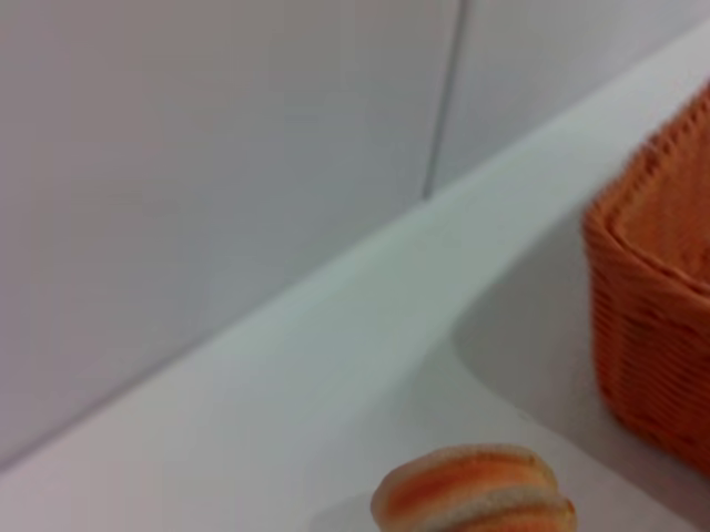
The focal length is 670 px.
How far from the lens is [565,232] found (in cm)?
40.3

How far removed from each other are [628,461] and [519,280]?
0.365 feet

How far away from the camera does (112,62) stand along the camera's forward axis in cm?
20.7

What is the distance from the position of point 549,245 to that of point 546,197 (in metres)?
0.047

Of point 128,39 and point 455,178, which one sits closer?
point 128,39

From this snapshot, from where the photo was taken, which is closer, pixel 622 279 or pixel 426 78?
pixel 622 279

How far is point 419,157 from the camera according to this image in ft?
1.243

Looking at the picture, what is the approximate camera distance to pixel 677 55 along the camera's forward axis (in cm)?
59.9

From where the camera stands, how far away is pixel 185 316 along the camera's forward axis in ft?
0.983

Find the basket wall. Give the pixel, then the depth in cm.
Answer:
[655,323], 23.9 cm

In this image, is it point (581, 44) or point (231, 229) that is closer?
point (231, 229)

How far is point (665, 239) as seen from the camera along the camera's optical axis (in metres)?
0.325

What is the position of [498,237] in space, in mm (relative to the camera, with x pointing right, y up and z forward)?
(88, 18, 393)

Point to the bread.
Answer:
(476, 491)

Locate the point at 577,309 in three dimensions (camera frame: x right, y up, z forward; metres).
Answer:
(0.120, -0.021, 0.356)

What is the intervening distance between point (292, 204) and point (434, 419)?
117 mm

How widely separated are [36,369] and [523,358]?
0.213 m

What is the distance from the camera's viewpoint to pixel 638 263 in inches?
9.17

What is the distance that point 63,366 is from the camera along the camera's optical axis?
0.262m
